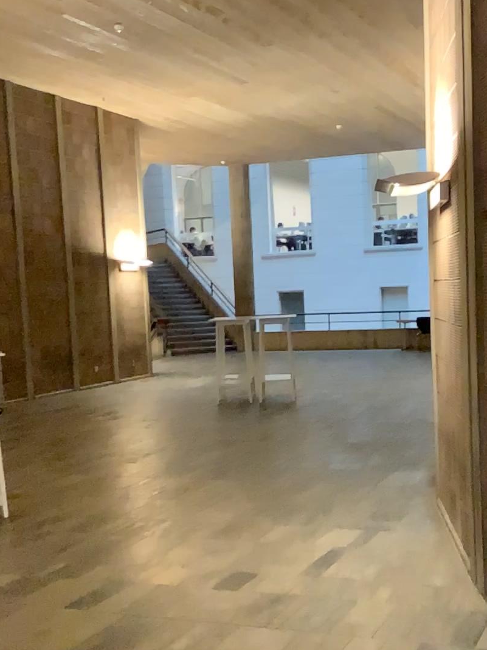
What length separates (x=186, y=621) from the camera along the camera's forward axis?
14.7 feet

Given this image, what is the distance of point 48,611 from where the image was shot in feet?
15.5

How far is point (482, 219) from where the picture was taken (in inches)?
176

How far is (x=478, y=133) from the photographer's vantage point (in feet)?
14.6
